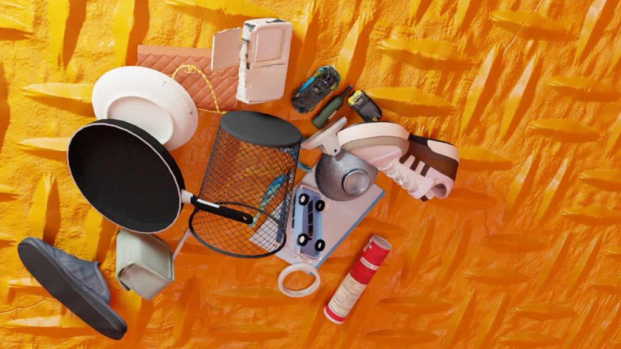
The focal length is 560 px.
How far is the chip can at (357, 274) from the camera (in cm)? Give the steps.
Opposite edges: (384, 238), (330, 320)
True span parallel to the image plane ≈ 22.0 cm
Span in the image = √((384 - 330)² + (320 - 238)²) = 98 px
Distance from the camera = focal length × true span / span in the image = 560 × 22.0 / 98 = 125.7 cm
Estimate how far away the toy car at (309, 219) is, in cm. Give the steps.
Opposite edges: (309, 187), (308, 259)
True span parallel to the image plane ≈ 14.3 cm
Span in the image = √((309 - 308)² + (259 - 187)²) = 72 px
Distance from the camera = focal length × true span / span in the image = 560 × 14.3 / 72 = 111.2 cm
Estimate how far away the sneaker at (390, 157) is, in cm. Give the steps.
Opposite edges: (337, 134), (455, 177)
True span parallel to the image plane ≈ 24.3 cm
Span in the image = √((455 - 337)² + (177 - 134)²) = 126 px
Distance from the camera = focal length × true span / span in the image = 560 × 24.3 / 126 = 108.0 cm
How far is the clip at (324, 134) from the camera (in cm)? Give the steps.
Opposite edges: (302, 148), (346, 118)
True span parallel to the image plane ≈ 10.4 cm
Span in the image = √((346 - 302)² + (148 - 118)²) = 53 px
Distance from the camera = focal length × true span / span in the image = 560 × 10.4 / 53 = 109.9 cm
